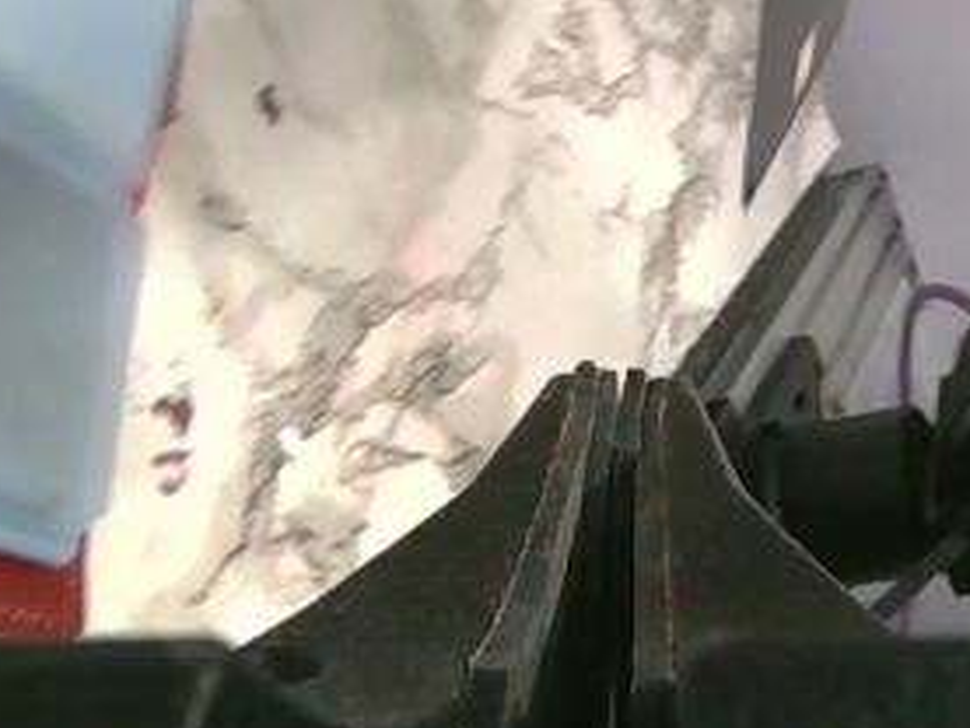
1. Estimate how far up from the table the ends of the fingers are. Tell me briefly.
I'd estimate 0.110 meters.
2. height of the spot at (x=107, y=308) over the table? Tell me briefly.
It's 0.000 meters up.
